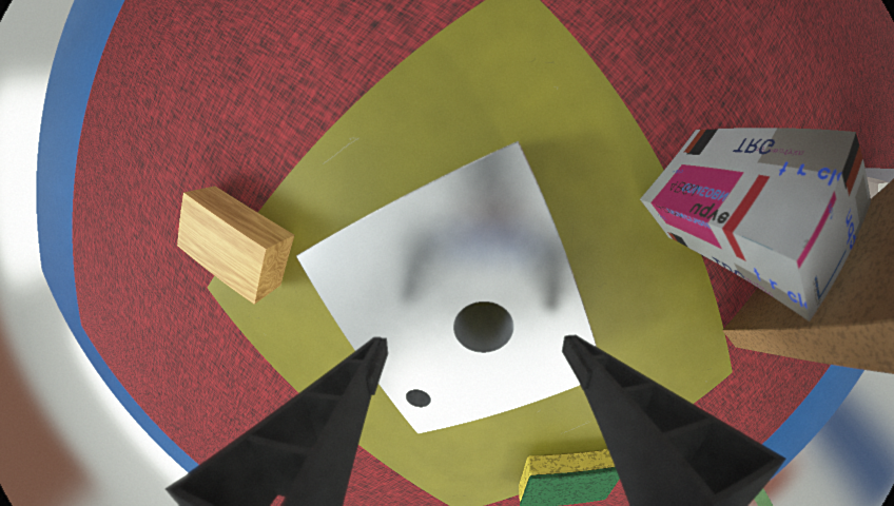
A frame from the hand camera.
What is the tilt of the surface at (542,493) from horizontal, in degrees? 0°.
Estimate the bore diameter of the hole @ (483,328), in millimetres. 29mm.
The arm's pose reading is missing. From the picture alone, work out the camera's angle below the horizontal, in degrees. 72°.
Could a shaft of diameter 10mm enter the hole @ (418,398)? Yes.
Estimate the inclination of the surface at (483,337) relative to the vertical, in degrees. 0°.
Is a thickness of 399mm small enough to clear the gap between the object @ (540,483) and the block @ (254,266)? No.
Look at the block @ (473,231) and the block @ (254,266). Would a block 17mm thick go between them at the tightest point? Yes.
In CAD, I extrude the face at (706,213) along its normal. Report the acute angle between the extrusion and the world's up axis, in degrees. 90°.
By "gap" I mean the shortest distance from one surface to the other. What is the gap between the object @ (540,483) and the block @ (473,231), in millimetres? 118mm.
